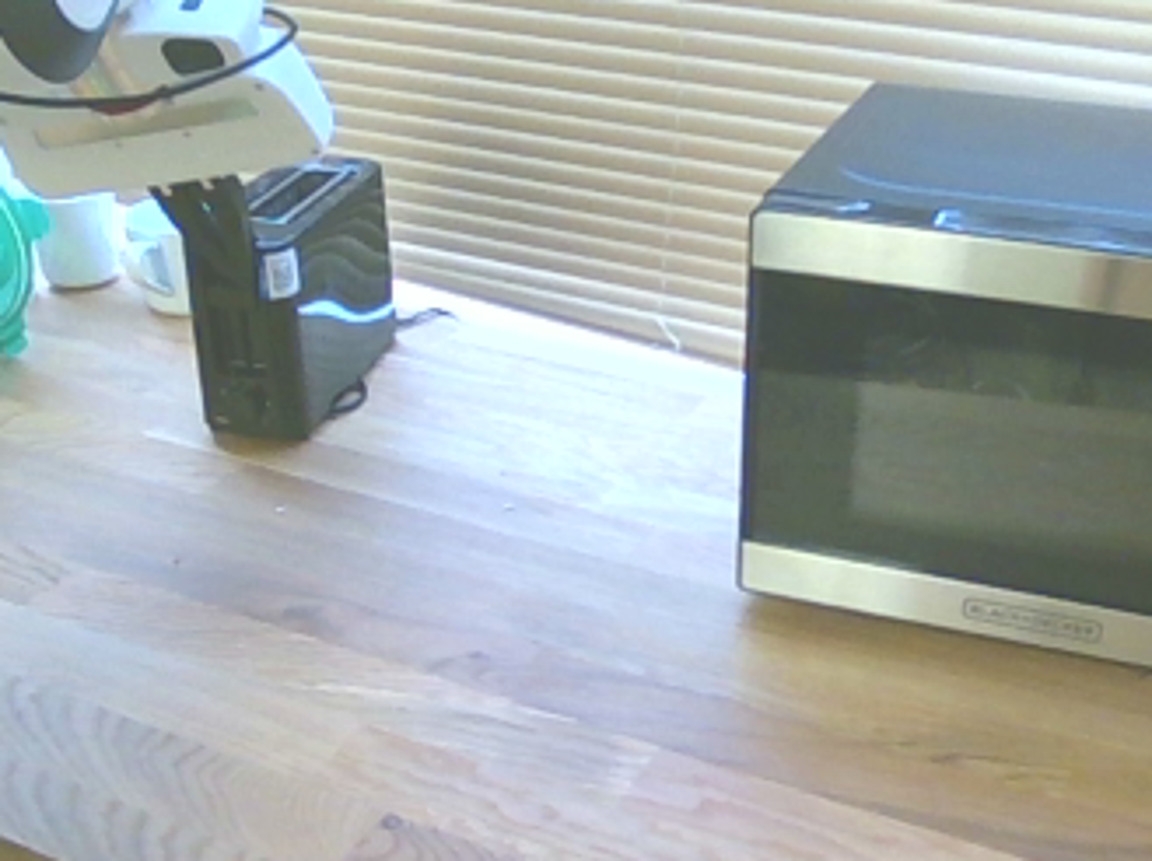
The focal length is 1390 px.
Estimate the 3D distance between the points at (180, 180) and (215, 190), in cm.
2.1
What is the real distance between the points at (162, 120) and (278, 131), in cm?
6.7
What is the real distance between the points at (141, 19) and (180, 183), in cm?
12.8
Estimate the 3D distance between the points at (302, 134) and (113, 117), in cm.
10.9
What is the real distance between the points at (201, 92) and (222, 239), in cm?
11.7
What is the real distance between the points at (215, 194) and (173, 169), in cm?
3.1
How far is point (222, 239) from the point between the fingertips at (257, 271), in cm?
4.2
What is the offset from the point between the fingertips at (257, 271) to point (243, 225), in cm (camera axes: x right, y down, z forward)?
0.5, -2.1, -4.6
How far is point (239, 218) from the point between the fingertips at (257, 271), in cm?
5.8
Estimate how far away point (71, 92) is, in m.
0.771
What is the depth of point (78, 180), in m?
0.847
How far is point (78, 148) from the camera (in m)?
0.828
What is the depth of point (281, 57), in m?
0.786
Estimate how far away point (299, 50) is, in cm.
80.4
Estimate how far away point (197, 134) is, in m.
0.820
